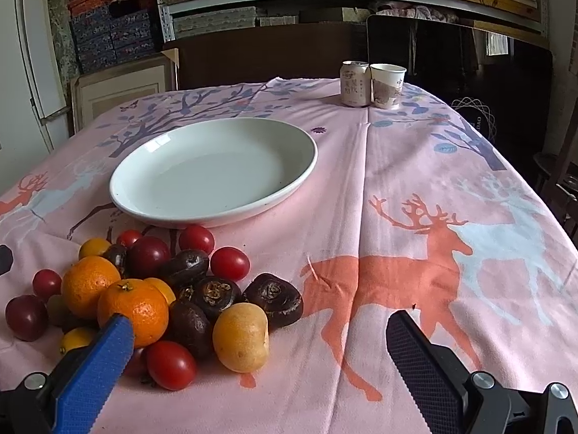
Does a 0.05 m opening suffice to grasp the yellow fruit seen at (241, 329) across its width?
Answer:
yes
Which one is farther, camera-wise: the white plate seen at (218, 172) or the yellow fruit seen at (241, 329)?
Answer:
the white plate
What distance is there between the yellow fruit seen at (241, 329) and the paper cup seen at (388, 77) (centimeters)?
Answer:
~55.1 cm
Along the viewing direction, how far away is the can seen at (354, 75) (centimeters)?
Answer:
It's 54.8 cm away.
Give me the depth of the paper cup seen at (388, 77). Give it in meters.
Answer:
That's 0.520 m.
